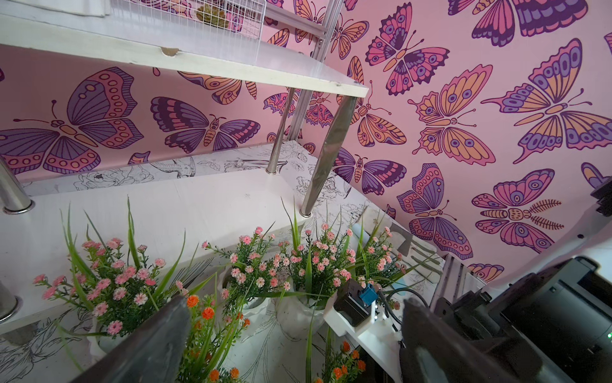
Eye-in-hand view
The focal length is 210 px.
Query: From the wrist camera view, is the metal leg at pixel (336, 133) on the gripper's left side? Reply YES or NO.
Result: NO
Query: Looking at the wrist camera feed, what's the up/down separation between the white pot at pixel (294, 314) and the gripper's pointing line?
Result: down: 23.5 cm
